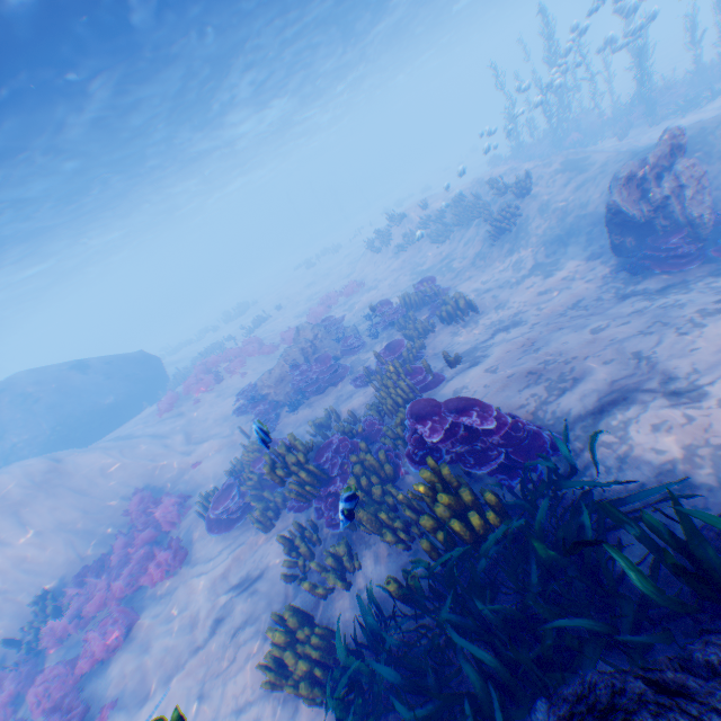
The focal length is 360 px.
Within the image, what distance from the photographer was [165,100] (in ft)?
55.1

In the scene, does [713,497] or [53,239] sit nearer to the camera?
[713,497]

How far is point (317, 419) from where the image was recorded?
11328 millimetres

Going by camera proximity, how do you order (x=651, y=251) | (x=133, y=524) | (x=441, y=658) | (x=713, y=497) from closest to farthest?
(x=713, y=497) → (x=441, y=658) → (x=651, y=251) → (x=133, y=524)

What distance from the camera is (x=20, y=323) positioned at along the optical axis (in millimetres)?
53844

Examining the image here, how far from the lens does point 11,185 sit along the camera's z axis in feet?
51.6

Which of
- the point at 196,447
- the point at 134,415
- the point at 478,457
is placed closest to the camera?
the point at 478,457

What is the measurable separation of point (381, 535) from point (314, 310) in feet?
56.9

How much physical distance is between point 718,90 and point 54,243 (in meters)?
41.5

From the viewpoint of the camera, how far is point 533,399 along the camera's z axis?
6.42 meters

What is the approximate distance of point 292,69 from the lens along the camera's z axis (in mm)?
22656

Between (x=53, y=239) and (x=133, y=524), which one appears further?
(x=53, y=239)

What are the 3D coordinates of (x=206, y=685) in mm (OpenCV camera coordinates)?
(-2839, 6001, 6656)

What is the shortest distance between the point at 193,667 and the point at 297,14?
944 inches

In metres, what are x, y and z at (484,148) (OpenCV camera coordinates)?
(6.47, -11.04, 18.75)

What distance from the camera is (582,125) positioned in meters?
25.3

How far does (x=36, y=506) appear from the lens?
11.8 meters

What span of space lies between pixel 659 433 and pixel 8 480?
17.6 metres

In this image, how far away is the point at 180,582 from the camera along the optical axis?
9312 millimetres

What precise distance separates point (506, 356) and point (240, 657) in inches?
321

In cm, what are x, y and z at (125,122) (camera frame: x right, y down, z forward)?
(-1074, -1090, 1648)

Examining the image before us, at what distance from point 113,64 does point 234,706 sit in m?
18.3
